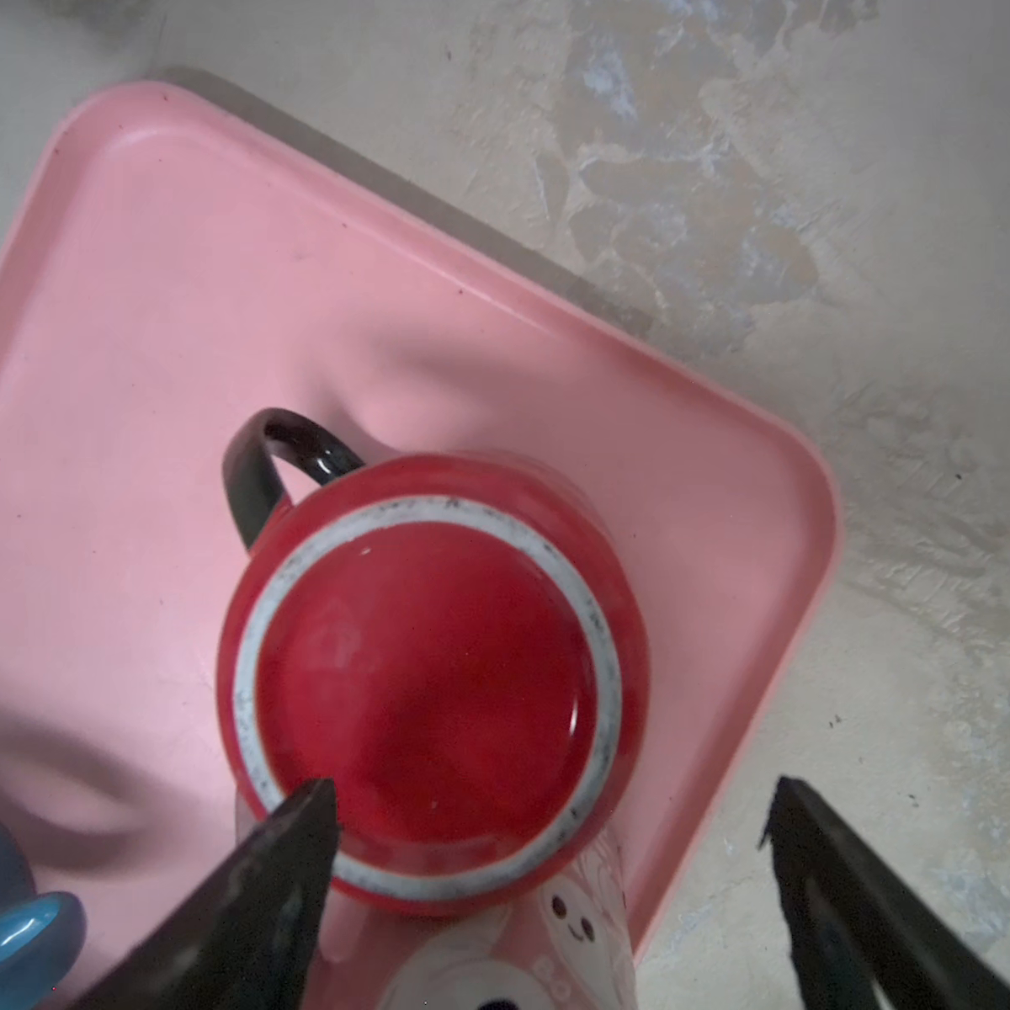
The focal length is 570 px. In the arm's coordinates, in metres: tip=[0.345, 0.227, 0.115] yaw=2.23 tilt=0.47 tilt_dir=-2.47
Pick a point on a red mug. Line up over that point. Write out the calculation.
Red mug: pixel (431, 667)
Spot straight below the gripper: (548, 796)
Error right in the picture ≈ -0.020 m
Error up in the picture ≈ 0.021 m
Picture right, in the arm's axes = (cos(yaw), sin(yaw)) = (cos(2.23), sin(2.23)) = (-0.612, 0.790)
Picture up, in the arm's axes = (-sin(yaw), cos(yaw)) = (-0.790, -0.612)
Move = error right × picture right + error up × picture up = -0.020 × (-0.612, 0.790) + 0.021 × (-0.790, -0.612) = (-0.004, -0.029) m
Goal = tip + move = (0.345, 0.227) + (-0.004, -0.029) = (0.341, 0.198) m
Length of the move = √((-0.004)² + (-0.029)²) = 0.029 m
Lined up already (within 0.02 m)? 0.029 ≥ 0.02, so no
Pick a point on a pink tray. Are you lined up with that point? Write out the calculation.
Pink tray: pixel (206, 285)
Spot straight below the gripper: (548, 796)
Error right in the picture ≈ -0.110 m
Error up in the picture ≈ 0.114 m
Picture right, in the arm's axes = (cos(yaw), sin(yaw)) = (cos(2.23), sin(2.23)) = (-0.612, 0.790)
Picture up, in the arm's axes = (-sin(yaw), cos(yaw)) = (-0.790, -0.612)
Move = error right × picture right + error up × picture up = -0.110 × (-0.612, 0.790) + 0.114 × (-0.790, -0.612) = (-0.023, -0.157) m
Goal = tip + move = (0.345, 0.227) + (-0.023, -0.157) = (0.322, 0.070) m
Length of the move = √((-0.023)² + (-0.157)²) = 0.159 m
Lined up (within 0.02 m)? 0.159 ≥ 0.02, so no
